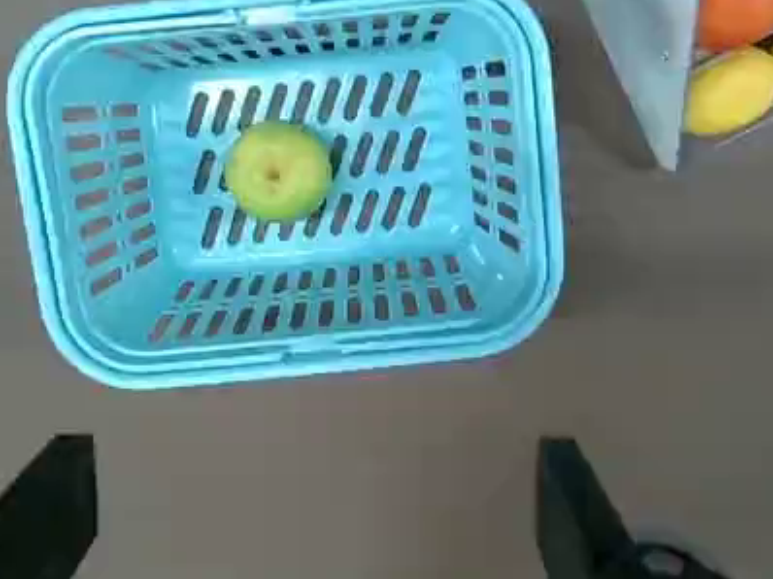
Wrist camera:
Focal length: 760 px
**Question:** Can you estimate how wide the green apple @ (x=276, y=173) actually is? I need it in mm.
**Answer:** roughly 79 mm

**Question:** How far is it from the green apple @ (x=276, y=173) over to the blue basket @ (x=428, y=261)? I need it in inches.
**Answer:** roughly 5.7 in

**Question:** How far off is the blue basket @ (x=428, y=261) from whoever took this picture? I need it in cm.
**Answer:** roughly 60.9 cm

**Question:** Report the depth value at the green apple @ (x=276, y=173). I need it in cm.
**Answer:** roughly 56.1 cm

